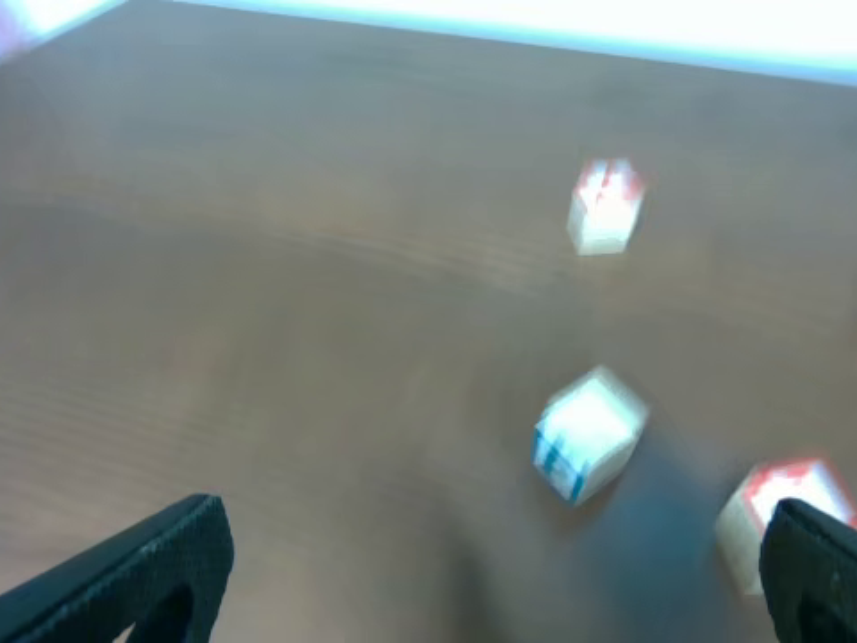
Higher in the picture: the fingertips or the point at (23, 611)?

The fingertips

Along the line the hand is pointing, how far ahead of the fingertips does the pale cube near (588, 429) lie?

11.9 centimeters

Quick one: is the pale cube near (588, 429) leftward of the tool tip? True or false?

False

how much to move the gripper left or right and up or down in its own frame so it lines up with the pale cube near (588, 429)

Right 3.9 centimeters, then down 6.9 centimeters

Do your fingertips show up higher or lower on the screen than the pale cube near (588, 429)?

Lower

